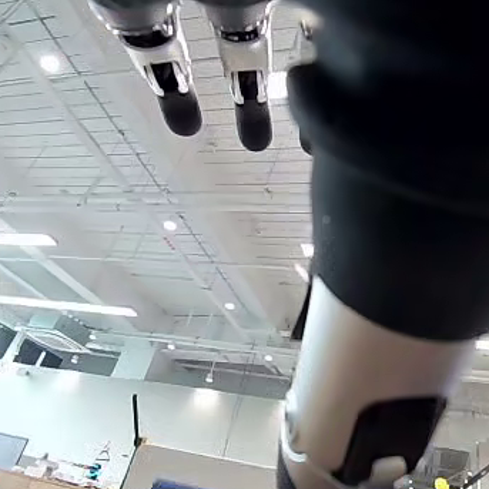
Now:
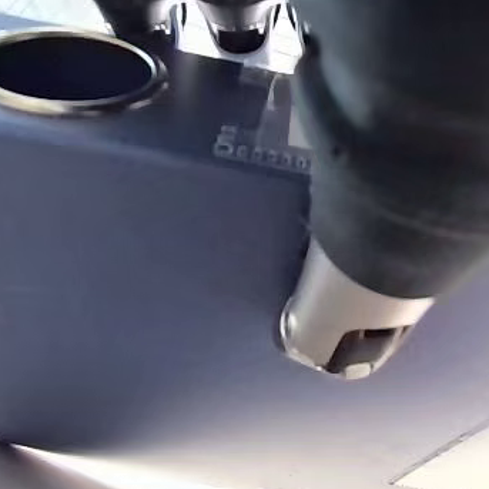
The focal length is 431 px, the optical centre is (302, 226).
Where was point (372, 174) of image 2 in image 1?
on the gripper
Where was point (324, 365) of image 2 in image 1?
on the gripper
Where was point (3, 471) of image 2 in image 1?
out of view
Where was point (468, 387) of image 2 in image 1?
out of view
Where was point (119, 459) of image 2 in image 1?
out of view
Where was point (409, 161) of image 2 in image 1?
on the gripper
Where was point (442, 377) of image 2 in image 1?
out of view
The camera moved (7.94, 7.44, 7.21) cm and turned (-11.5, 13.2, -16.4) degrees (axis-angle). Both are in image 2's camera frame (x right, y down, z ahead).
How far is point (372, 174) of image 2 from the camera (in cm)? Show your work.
In image 1: it moves with the camera, so can't triangulate
Estimated depth: about 6.6 cm
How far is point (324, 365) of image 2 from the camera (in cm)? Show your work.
In image 1: it moves with the camera, so can't triangulate
Estimated depth: about 11.3 cm
